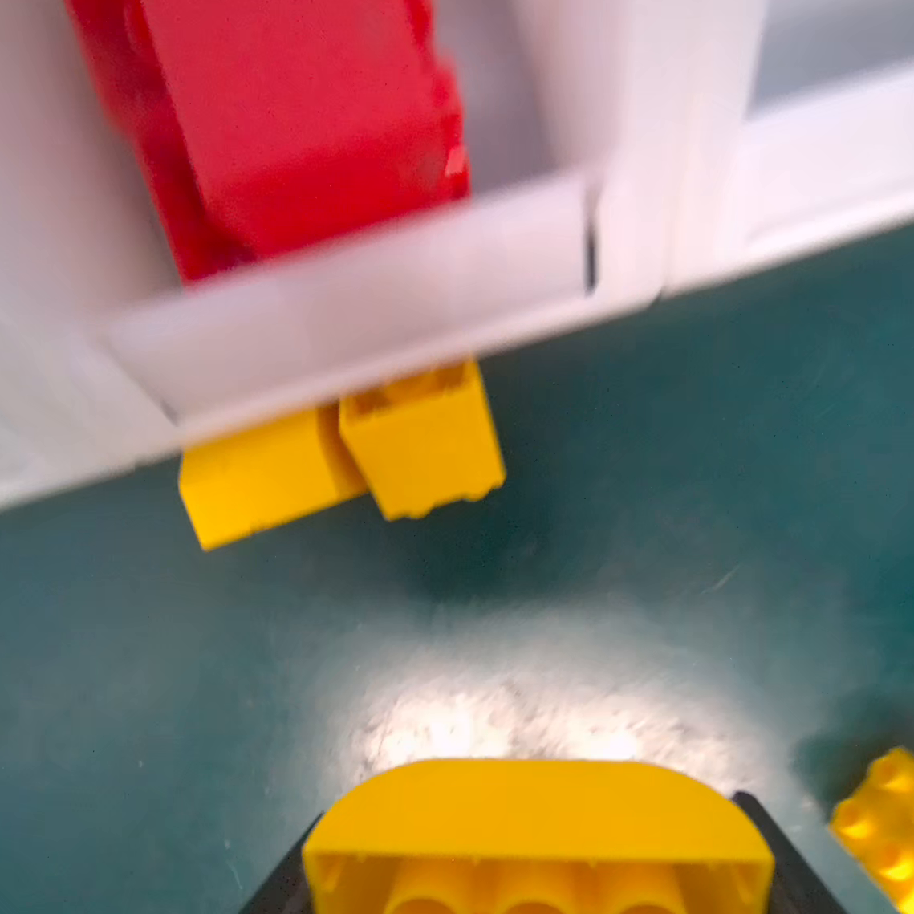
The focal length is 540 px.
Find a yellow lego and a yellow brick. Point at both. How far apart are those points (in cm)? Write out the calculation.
Yellow lego: at (417, 429), depth ~ 11.7 cm
Yellow brick: at (273, 473), depth ~ 11.6 cm
Difference in the image plane ~ 3.2 cm
Depth difference = 11.7 - 11.6 = 0.1 cm
Straight-line distance = sqrt(difference in the image plane**2 + depth difference**2) = sqrt(3.2**2 + 0.1**2) = 3.2 cm
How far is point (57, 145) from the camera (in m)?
0.101
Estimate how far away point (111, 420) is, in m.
0.102
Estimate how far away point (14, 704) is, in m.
0.151
